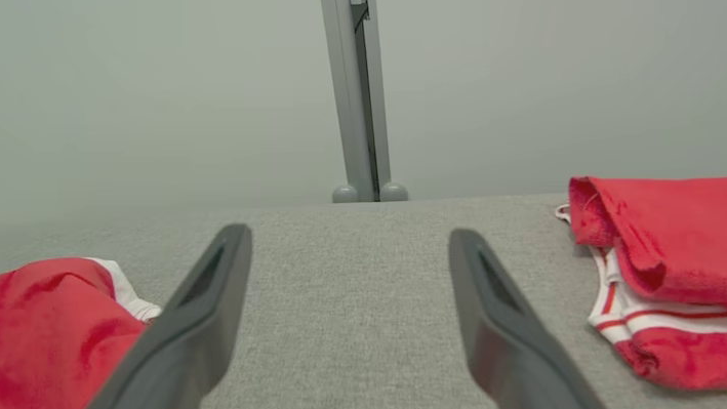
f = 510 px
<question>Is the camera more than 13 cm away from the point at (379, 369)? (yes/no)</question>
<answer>yes</answer>
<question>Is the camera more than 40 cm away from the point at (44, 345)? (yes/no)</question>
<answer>no</answer>
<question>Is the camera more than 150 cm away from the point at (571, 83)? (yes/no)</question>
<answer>no</answer>
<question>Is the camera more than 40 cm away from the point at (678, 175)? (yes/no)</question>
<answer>yes</answer>
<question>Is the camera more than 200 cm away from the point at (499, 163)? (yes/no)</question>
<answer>no</answer>
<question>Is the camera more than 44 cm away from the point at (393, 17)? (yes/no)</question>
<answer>yes</answer>
